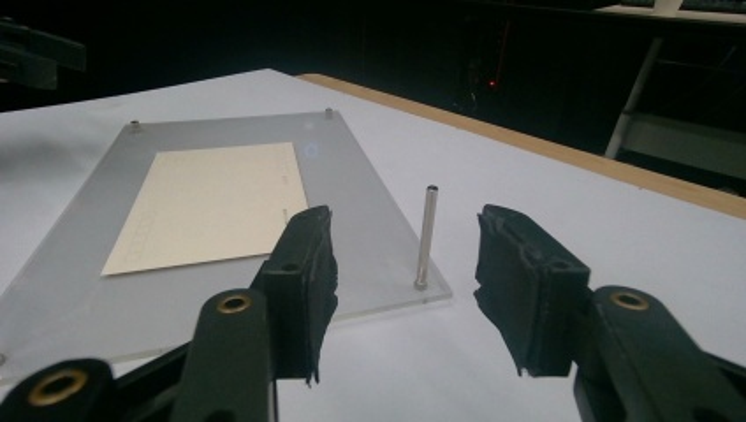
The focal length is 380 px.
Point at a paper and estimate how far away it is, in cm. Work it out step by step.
Position in the image: (220, 197)
Edge pixels: (128, 214), (303, 191)
Span in pixels = √((303 − 128)² + (214 − 191)²) = 177 px
True span ≈ 13.2 cm
Distance from the camera = focal length × true span ÷ span in pixels = 380 × 13.2 ÷ 177 = 28.3 cm
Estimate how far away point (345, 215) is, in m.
0.298
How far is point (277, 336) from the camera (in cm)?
7.3
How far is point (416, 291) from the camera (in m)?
0.233
